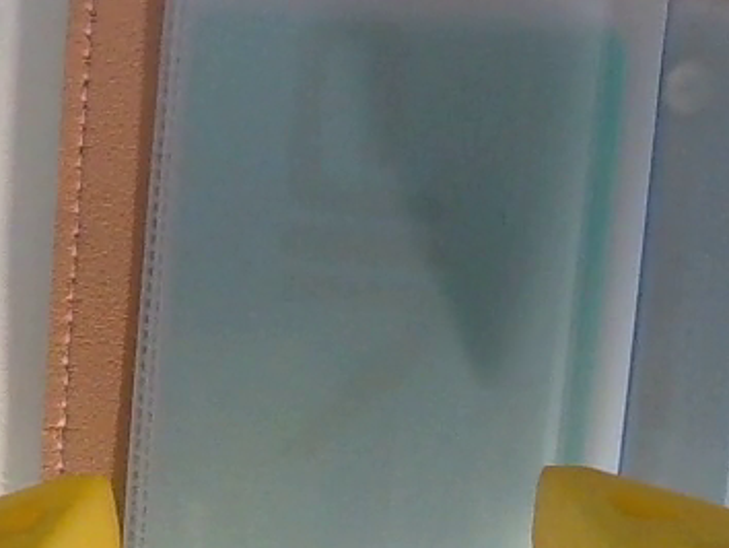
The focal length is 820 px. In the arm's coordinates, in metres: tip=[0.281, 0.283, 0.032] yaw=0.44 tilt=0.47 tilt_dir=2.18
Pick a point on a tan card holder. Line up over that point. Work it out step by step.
Tan card holder: at (367, 334)
Going straight down, the gripper lands at: (329, 480)
Offset right in the picture: about 0.005 m
Offset up in the picture: about 0.020 m
Picture right, in the arm's axes = (cos(yaw), sin(yaw)) = (cos(0.44), sin(0.44)) = (0.905, 0.426)
Picture up, in the arm's axes = (-sin(yaw), cos(yaw)) = (-0.426, 0.905)
Move = offset right * picture right + offset up * picture up = 0.005 * (0.905, 0.426) + 0.020 * (-0.426, 0.905) = (-0.004, 0.020) m
Goal = tip + move = (0.281, 0.283) + (-0.004, 0.020) = (0.277, 0.303) m
Length of the move = sqrt((-0.004)^2 + 0.020^2) = 0.02040 m
Lined up to begin with (within 0.02 m)? 0.02040 >= 0.02, so no
